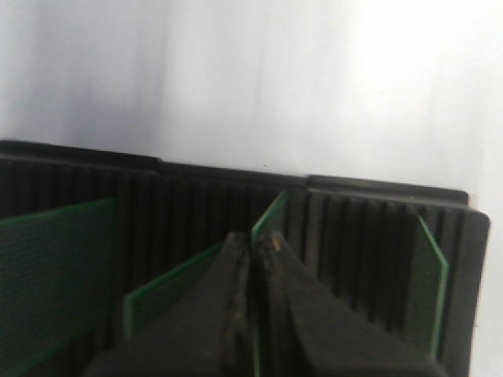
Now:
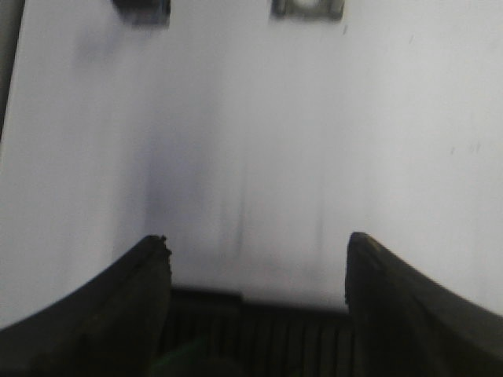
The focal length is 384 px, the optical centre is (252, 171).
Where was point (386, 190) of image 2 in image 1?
[346, 33]
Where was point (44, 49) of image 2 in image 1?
out of view
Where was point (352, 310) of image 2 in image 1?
on the gripper
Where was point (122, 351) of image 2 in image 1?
on the gripper
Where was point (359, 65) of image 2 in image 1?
out of view
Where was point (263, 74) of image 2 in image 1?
out of view
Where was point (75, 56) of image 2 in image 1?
out of view
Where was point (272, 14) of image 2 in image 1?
out of view
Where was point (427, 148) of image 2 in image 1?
out of view
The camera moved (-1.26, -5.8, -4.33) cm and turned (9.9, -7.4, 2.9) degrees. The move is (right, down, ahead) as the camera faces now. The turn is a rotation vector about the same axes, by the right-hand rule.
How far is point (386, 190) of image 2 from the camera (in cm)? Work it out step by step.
Match in image 1: (346, 33)
Lens distortion: small
With the camera's turn undone = (346, 33) rotated by (-9.9, 7.4, -2.9) degrees = (389, 95)
Disparity in y = 95 - 190 = -95 px
Pixels from centre = 95 - 171 = -76 px
Depth = (focal length * move down - pixels from centre * move ahead) / disparity = (384 * (-5.8) - (-76) * (-4.33)) / (-95) = (-2227.2 - 329.08) / (-95) = -2556.28 / (-95) = 26.9 cm
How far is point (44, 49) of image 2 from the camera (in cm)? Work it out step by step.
Match in image 1: out of view, so can't triangulate
Estimated depth ≈ 33.0 cm
